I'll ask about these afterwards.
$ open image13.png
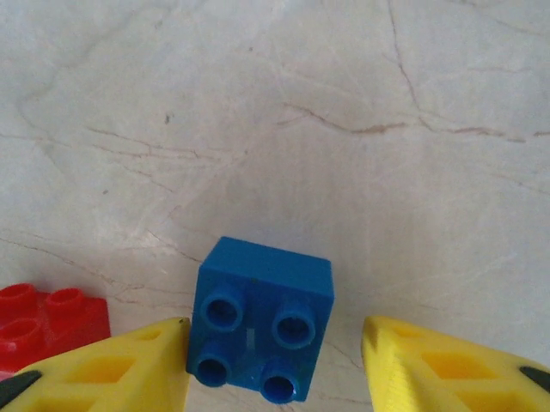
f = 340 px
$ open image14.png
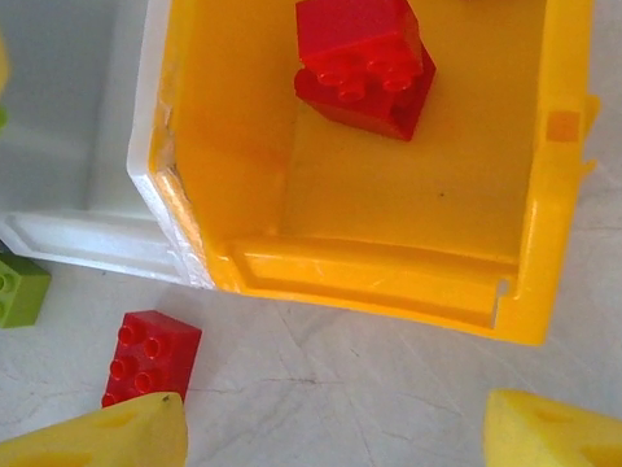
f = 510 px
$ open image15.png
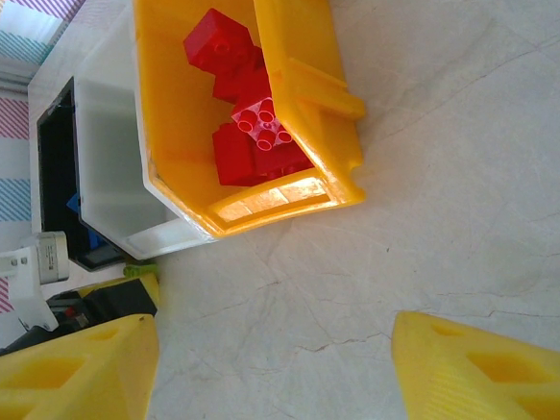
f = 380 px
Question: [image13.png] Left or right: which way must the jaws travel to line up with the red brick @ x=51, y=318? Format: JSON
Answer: {"value": "left"}

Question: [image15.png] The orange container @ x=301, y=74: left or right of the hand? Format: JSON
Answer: {"value": "right"}

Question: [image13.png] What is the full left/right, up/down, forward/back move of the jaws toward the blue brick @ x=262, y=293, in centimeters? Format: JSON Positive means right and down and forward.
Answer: {"right_cm": -0.3, "down_cm": -2.2, "forward_cm": -0.9}

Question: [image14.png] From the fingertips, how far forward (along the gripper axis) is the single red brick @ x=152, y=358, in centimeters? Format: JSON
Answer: {"value_cm": 10.7}

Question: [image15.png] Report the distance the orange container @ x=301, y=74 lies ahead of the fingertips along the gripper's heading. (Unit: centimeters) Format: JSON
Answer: {"value_cm": 11.8}

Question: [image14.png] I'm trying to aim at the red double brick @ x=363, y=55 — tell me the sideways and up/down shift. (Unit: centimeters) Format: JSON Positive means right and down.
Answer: {"right_cm": 1.0, "down_cm": -5.1}

